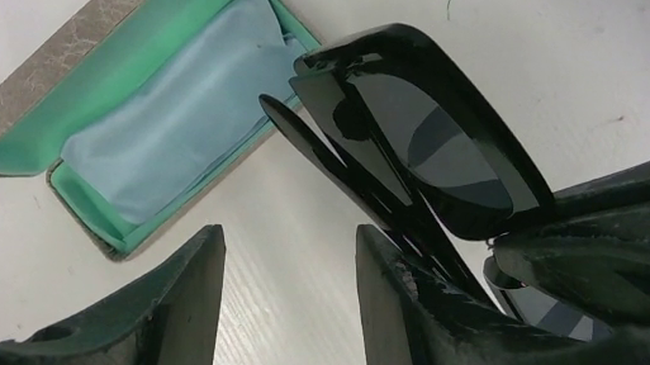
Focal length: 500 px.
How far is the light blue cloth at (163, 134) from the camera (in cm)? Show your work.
Actual span: about 13.1 cm
Edge pixels: (97, 191), (282, 36)
Span in the image = sqrt((282 - 97)^2 + (191 - 36)^2) = 241 px
Distance from the camera = focal length * actual span / span in the image = 500 * 13.1 / 241 = 27.2 cm
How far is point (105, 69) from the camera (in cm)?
22.4
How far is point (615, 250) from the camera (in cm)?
8.9
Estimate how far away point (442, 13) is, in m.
0.275
